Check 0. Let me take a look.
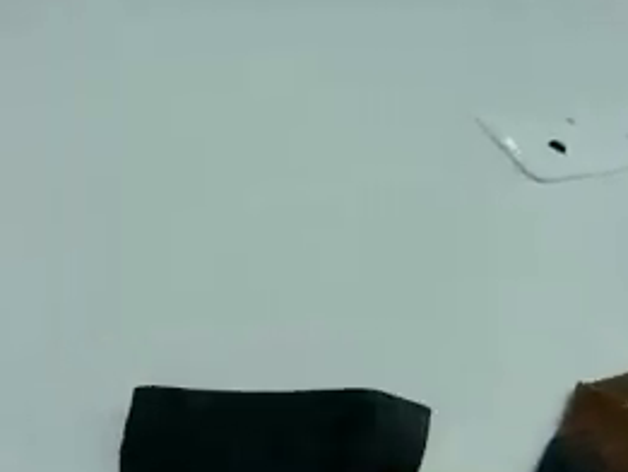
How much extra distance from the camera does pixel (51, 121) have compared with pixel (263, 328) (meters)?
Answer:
0.084
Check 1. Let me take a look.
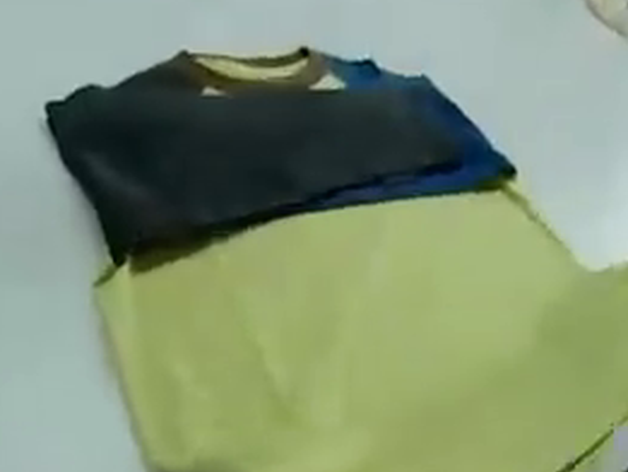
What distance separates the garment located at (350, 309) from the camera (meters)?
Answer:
0.296
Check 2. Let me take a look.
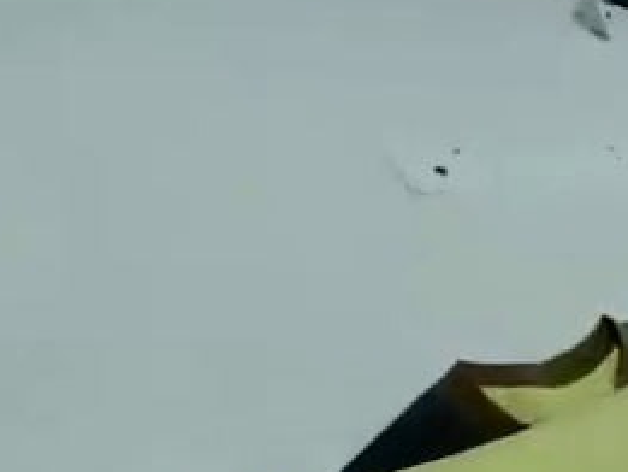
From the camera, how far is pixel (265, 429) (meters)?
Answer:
0.204
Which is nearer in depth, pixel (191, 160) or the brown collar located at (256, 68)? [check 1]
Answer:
pixel (191, 160)
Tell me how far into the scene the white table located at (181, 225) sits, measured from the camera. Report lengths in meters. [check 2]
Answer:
0.280
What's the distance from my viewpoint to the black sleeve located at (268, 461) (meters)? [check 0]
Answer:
0.117
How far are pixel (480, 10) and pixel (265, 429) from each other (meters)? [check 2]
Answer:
0.671
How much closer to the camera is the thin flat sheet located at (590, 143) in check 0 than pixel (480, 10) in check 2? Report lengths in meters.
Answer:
0.416
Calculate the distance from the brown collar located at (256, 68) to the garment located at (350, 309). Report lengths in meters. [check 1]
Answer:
0.230
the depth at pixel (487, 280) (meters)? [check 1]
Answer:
0.349
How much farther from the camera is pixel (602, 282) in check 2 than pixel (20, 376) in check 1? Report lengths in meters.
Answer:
0.092
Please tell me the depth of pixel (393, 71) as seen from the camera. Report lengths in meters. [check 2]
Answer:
0.457
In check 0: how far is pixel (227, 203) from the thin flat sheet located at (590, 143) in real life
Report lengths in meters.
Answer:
0.198
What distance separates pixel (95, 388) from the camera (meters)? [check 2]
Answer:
0.202
